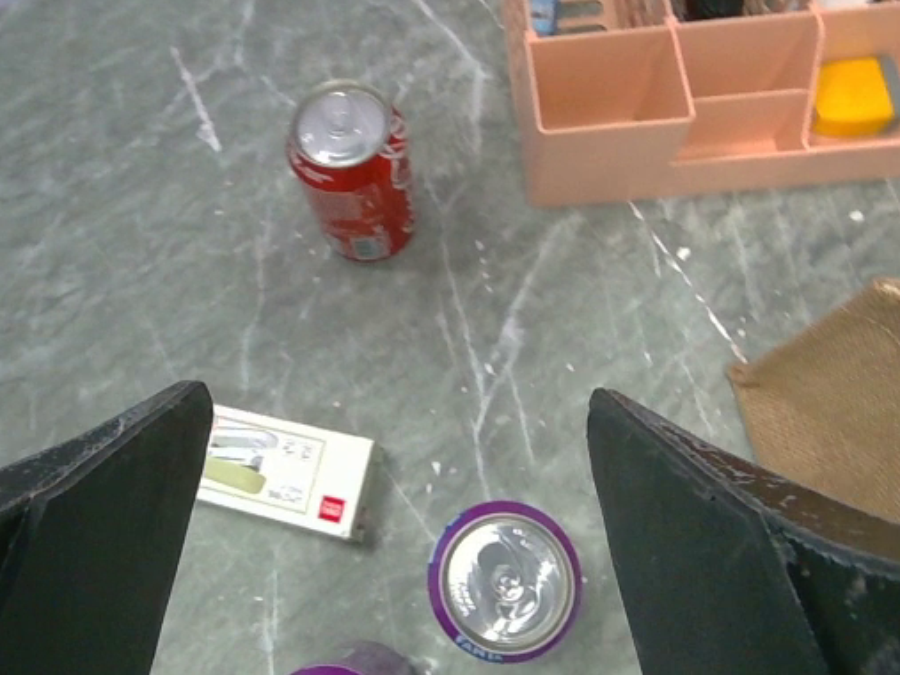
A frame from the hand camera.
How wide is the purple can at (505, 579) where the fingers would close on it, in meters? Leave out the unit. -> 0.059
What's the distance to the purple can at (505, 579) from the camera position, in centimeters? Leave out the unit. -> 28.0
